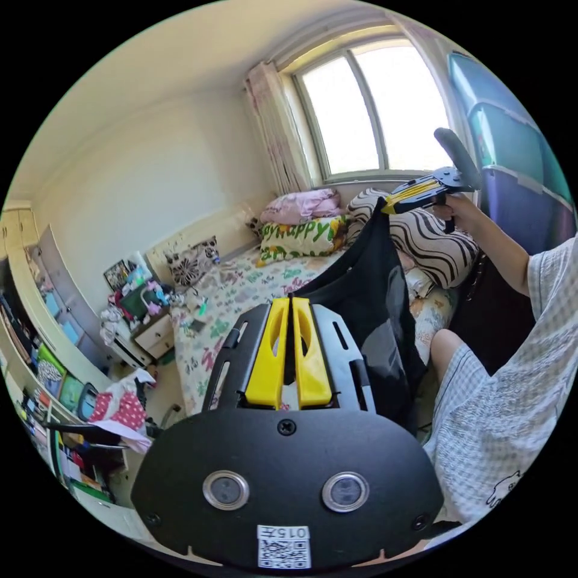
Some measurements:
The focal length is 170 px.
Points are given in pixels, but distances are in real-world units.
What is the Euclidean distance between the spot at (341, 196) and the spot at (184, 339)?
about 6.8 feet
For this image, is the spot at (341, 196) less than 12 feet away from the camera?
yep
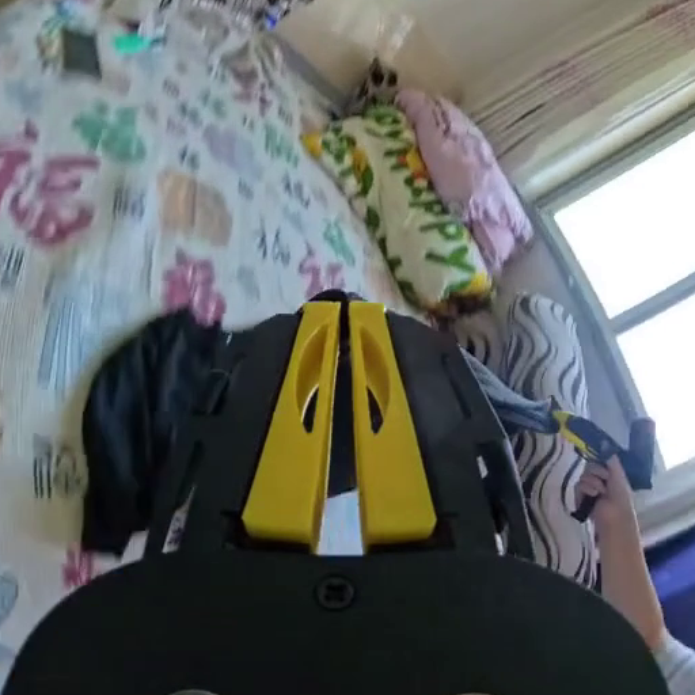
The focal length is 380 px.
What is the Euclidean distance between the spot at (496, 65) and the spot at (75, 23)?
about 7.8 feet
For this image, is the spot at (363, 101) less than 11 feet away from the camera?
yep
